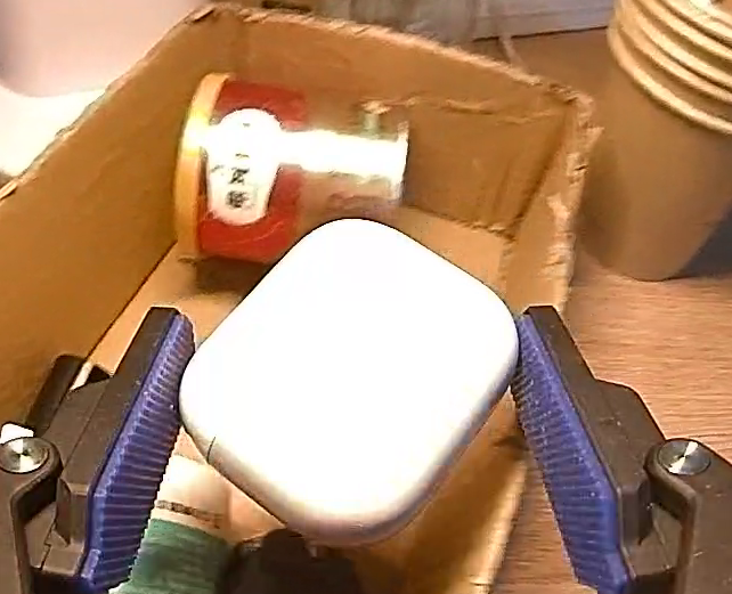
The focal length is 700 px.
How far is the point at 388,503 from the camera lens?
100 millimetres

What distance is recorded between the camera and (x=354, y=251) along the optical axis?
0.118 meters

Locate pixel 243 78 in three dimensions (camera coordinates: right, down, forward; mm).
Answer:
(-42, -73, 227)

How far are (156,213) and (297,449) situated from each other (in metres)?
0.133

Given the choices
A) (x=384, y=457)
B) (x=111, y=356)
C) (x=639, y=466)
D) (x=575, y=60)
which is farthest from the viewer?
(x=575, y=60)

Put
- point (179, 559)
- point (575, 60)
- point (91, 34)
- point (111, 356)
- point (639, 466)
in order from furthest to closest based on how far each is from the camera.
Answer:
1. point (575, 60)
2. point (91, 34)
3. point (111, 356)
4. point (179, 559)
5. point (639, 466)

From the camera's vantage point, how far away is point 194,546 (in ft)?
0.451

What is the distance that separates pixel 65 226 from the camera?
17.3cm

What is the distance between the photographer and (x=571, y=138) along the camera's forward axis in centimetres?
19.0

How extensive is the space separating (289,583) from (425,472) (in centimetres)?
5.6

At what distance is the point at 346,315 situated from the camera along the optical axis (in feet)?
0.368

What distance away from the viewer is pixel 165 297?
8.57 inches

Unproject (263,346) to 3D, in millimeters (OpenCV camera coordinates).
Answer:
(-16, 8, 109)

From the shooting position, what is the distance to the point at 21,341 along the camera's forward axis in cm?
16.8

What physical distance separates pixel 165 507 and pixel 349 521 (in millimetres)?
57

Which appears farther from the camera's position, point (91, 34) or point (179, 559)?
point (91, 34)

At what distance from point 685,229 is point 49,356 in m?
0.202

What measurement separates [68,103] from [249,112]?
0.108 m

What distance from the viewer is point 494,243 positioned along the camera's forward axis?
23.9 centimetres

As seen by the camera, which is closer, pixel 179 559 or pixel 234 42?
pixel 179 559

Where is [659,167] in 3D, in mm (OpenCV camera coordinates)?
(91, -37, 201)

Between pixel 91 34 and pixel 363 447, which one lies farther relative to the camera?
pixel 91 34

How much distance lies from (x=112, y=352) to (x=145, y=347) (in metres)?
0.107
